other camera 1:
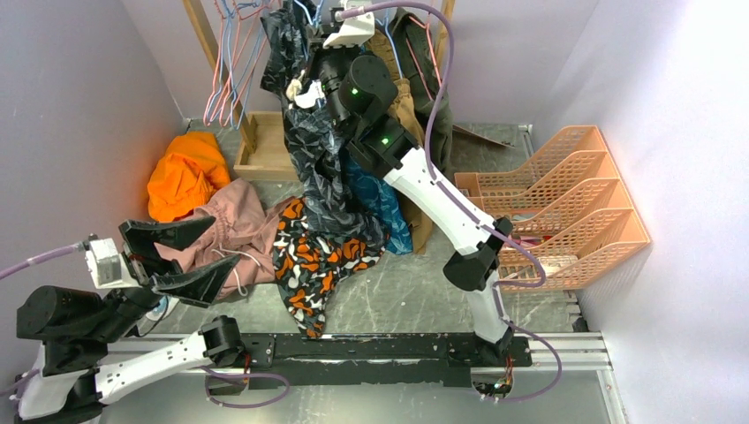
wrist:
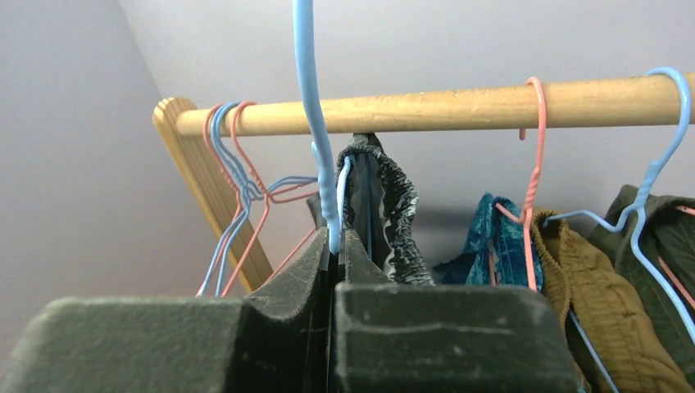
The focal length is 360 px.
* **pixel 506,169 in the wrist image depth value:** 47 cm.
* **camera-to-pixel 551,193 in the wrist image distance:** 45 cm.
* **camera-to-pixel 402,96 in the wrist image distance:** 26 cm.
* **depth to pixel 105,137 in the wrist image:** 55 cm.
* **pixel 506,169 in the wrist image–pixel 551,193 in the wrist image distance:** 6 cm.
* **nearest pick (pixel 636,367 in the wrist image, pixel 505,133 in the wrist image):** Pixel 636,367 in the wrist image.
